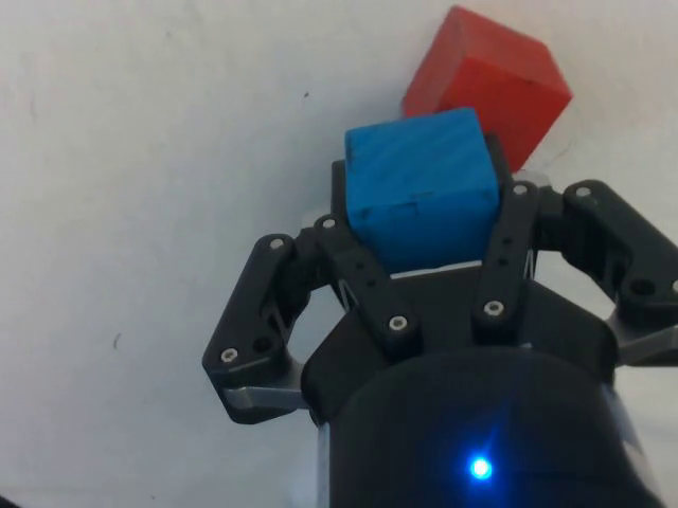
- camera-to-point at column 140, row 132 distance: 326 mm
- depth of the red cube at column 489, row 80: 252 mm
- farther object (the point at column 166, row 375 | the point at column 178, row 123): the point at column 166, row 375
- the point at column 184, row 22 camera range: 288 mm
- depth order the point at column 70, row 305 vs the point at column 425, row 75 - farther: the point at column 70, row 305
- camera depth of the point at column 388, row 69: 303 mm
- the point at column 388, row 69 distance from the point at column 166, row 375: 274 mm
